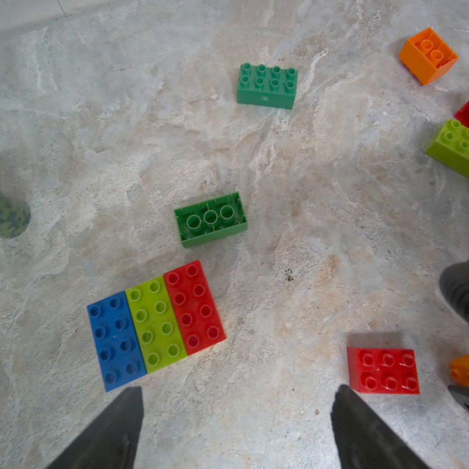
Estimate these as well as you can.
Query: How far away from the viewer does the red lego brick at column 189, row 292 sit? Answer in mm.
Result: 206 millimeters
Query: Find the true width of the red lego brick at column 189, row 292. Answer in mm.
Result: 30 millimeters
